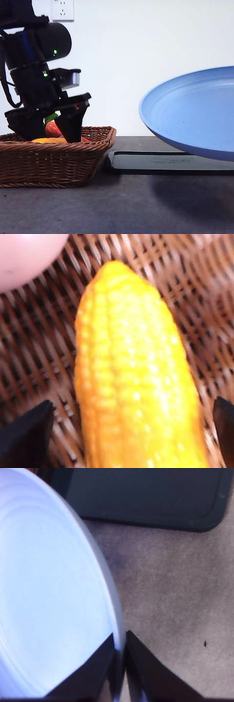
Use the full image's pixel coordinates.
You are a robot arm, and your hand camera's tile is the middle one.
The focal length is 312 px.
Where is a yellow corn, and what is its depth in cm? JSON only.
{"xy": [136, 394], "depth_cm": 10.4}
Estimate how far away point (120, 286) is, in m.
0.11
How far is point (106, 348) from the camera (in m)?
0.11
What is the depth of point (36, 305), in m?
0.14
